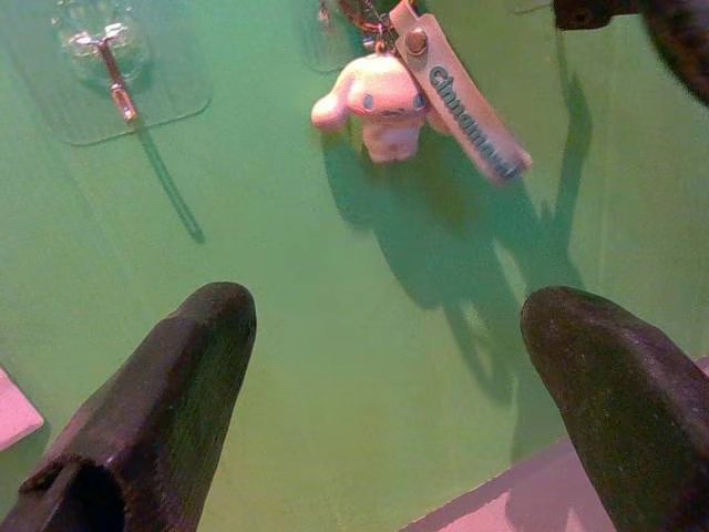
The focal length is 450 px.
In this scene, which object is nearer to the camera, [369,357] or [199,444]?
[199,444]

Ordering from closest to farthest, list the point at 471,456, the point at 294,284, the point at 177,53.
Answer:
1. the point at 177,53
2. the point at 294,284
3. the point at 471,456

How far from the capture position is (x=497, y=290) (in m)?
0.25

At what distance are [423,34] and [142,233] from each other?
12.3 centimetres

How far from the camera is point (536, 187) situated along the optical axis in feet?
0.76

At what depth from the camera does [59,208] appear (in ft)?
0.51

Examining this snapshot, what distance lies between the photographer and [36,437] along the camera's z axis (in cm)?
18.5

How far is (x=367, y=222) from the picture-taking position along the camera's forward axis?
0.670ft

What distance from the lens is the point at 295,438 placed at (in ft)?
0.79

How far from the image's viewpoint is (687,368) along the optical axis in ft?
0.22

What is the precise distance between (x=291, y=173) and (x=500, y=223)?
114 mm

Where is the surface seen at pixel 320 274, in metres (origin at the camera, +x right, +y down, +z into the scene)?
(-0.017, 0.001, 0.207)

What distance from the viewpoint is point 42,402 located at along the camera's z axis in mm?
181

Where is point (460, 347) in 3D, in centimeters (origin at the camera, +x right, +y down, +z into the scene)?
(5.9, 4.3, 26.1)

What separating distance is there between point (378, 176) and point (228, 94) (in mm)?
70

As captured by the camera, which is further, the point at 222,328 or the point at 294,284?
the point at 294,284

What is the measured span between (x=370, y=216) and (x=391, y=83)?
0.06m

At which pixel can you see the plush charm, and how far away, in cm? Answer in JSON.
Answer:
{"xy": [377, 94], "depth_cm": 15.7}
